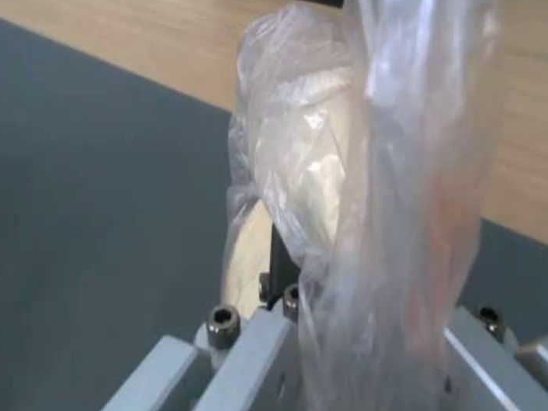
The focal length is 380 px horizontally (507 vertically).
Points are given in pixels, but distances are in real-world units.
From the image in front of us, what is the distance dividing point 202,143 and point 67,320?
0.363 feet

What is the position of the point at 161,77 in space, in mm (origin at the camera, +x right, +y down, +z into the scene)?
(-85, -73, 292)

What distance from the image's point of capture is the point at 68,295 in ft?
0.657

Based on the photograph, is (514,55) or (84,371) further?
(514,55)

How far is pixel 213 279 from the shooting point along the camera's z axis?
0.668 feet

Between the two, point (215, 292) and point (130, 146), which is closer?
point (215, 292)

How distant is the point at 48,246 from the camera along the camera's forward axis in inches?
8.47

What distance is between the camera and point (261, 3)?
0.348 meters

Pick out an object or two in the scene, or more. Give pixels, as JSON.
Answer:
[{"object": "film", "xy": [355, 184]}]

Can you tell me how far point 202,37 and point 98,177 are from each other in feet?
0.432

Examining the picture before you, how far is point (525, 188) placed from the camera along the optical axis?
0.770ft

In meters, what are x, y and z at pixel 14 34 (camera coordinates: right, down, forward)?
(-0.211, -0.105, 0.318)

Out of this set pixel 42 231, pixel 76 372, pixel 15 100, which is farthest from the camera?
pixel 15 100

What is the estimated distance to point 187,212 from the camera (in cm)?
22.6

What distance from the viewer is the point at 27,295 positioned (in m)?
0.201

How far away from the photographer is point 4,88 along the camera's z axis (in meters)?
0.284

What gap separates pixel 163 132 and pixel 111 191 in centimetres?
4.7

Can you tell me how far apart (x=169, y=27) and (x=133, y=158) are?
121 mm
